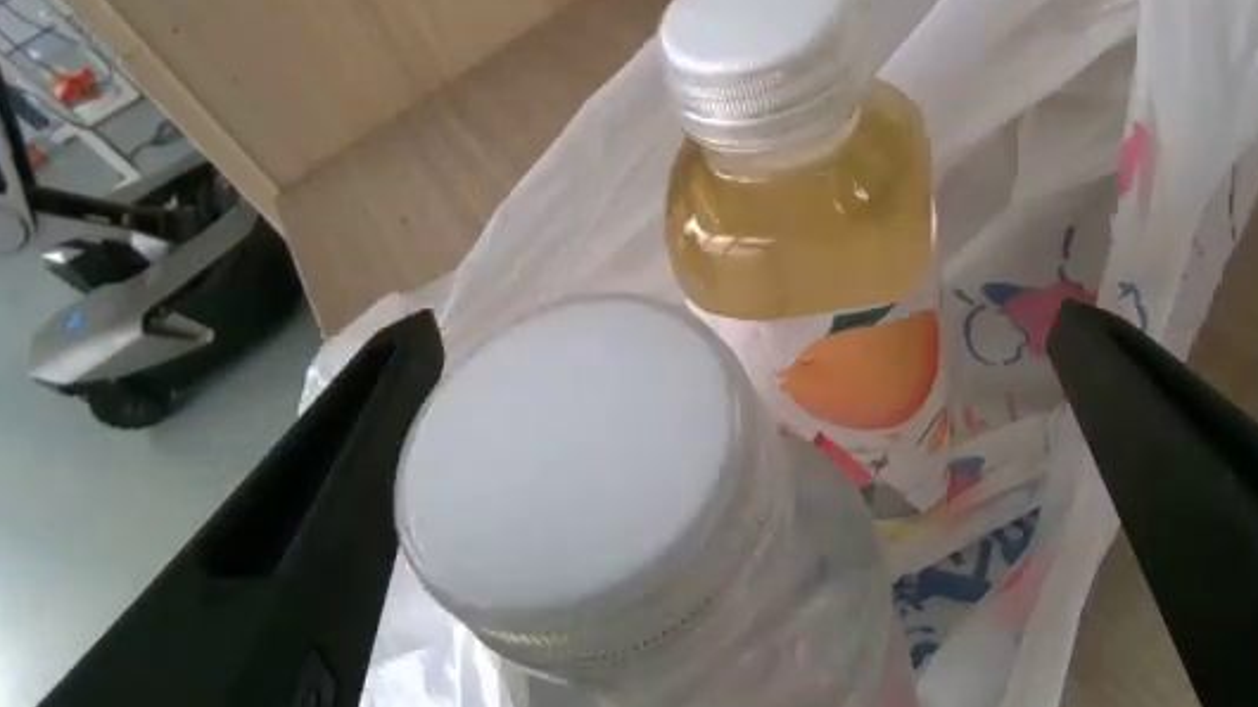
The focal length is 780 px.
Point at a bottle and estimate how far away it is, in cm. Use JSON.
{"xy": [801, 205], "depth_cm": 16.1}
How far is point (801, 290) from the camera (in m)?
0.174
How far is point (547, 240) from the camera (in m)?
0.282
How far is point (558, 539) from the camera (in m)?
0.081
